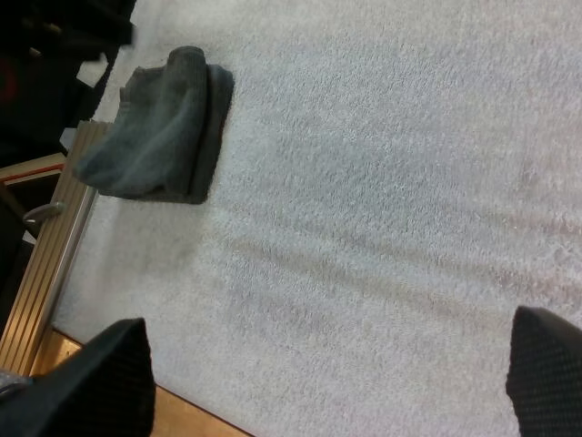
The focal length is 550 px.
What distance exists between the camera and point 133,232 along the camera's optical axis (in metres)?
0.63

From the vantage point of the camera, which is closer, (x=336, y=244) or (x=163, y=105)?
(x=336, y=244)

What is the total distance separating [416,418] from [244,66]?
0.40 m

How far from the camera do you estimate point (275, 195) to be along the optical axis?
512mm

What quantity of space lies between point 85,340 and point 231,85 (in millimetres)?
325

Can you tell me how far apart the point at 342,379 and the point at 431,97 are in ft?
0.75

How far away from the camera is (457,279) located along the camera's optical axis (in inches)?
15.15

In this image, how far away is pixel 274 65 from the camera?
1.851 feet

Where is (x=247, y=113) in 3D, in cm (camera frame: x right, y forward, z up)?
(-5.1, 56.7, 11.6)

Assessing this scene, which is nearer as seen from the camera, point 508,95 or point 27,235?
point 508,95

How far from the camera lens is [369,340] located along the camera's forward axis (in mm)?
412

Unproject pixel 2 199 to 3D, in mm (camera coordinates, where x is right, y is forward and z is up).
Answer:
(-599, 1132, 55)

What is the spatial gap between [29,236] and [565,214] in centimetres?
116.7

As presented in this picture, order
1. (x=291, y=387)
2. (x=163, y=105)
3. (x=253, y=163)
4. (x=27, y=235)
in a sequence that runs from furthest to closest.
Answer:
(x=27, y=235), (x=163, y=105), (x=253, y=163), (x=291, y=387)

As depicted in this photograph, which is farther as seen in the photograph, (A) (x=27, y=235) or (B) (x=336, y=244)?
(A) (x=27, y=235)

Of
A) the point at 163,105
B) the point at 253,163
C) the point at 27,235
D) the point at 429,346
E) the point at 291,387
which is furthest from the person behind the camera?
the point at 27,235

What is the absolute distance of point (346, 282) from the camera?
1.438 ft

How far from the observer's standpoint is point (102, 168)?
63.2 centimetres

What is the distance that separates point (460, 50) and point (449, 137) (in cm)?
7.3

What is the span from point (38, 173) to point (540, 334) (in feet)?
3.41

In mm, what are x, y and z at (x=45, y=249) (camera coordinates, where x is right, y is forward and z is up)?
(-319, 705, -29)

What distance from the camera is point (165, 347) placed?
543 millimetres

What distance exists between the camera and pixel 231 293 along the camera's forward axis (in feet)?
1.67
